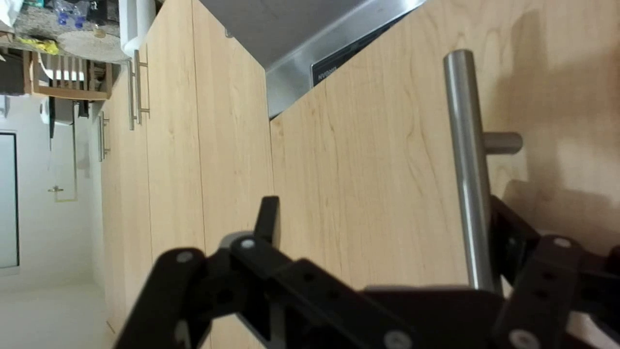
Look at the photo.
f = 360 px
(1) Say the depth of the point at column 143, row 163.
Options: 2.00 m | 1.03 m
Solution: 1.03 m
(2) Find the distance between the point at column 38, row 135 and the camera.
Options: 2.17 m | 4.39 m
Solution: 4.39 m
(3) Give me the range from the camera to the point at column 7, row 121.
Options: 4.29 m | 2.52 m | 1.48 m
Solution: 4.29 m
